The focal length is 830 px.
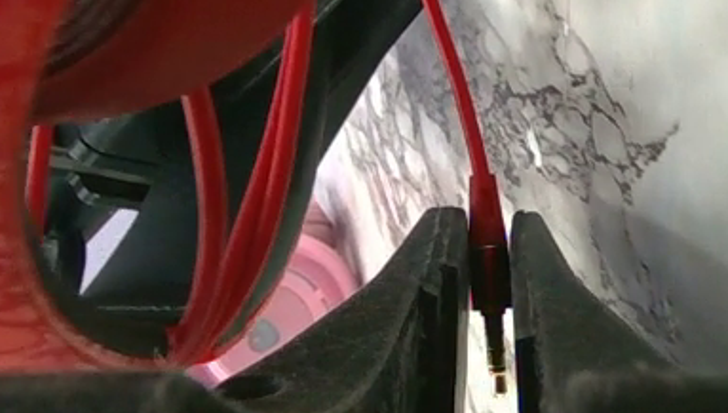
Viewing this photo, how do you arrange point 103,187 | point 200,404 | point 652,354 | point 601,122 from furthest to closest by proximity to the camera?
point 103,187, point 601,122, point 652,354, point 200,404

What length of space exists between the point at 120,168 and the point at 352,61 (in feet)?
0.203

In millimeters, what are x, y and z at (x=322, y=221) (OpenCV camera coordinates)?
(-26, 9, 577)

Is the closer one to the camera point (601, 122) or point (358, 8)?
point (601, 122)

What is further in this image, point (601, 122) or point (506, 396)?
point (506, 396)

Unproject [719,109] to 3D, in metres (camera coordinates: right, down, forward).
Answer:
(0.046, -0.012, 0.100)

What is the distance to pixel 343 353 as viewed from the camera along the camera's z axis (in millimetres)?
87

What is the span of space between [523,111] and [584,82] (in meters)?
0.033

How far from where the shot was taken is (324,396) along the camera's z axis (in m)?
0.072

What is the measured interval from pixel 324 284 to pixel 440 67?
24.7 centimetres

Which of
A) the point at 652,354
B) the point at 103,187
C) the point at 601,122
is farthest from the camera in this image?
the point at 103,187

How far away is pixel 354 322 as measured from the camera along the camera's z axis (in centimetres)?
9.6

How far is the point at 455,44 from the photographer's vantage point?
21.3cm

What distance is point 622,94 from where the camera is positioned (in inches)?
4.99

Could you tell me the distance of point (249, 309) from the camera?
166 mm

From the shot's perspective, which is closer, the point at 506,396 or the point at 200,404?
the point at 200,404

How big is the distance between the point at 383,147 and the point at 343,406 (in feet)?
0.918

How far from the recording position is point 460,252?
124 mm

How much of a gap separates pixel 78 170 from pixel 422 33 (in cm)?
10.0

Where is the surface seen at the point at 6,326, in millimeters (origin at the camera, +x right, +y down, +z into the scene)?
(-35, 12, 91)

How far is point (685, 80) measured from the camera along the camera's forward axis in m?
0.107

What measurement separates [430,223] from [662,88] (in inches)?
1.69

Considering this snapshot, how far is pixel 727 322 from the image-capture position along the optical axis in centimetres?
10.9
